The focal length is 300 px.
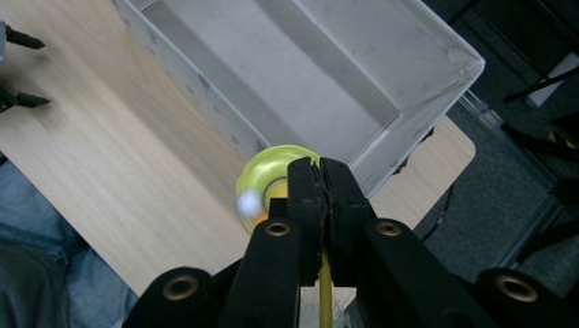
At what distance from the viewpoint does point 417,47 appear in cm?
42.4

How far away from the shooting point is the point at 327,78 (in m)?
0.540

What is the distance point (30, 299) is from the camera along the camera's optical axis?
41.5 centimetres

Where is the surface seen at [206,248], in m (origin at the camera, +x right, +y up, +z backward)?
(-0.132, -0.135, -0.475)

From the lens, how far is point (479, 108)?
1.292 meters

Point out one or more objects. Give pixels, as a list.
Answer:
- thin yellow stick (325, 290)

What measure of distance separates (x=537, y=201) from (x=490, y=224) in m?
0.246

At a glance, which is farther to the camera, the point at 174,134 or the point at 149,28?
the point at 174,134

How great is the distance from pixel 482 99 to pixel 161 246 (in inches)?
55.31

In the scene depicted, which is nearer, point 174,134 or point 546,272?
point 174,134

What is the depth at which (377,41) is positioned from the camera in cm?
47.9

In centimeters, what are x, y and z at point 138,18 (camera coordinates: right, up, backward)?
(-17.5, 16.9, -34.3)

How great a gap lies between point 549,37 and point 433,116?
155.1cm

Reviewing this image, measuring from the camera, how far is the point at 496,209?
4.041ft

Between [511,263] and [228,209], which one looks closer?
[228,209]

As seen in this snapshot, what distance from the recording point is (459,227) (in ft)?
3.945

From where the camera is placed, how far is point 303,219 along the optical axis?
0.083 m

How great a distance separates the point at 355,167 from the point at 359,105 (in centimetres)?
11.6
